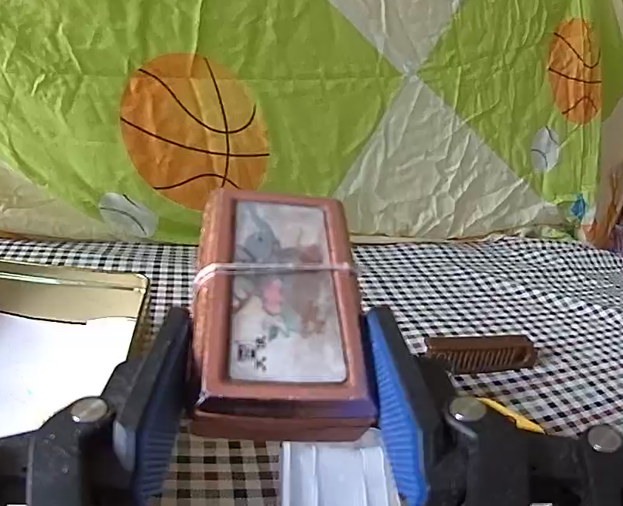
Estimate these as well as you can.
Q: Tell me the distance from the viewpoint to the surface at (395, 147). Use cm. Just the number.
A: 52.5
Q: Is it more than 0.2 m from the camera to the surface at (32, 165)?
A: yep
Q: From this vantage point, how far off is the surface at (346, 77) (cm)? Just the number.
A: 47.5
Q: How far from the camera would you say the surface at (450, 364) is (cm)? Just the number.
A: 32.7
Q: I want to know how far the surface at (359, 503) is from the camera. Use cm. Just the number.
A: 19.5
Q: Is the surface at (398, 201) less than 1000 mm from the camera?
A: yep
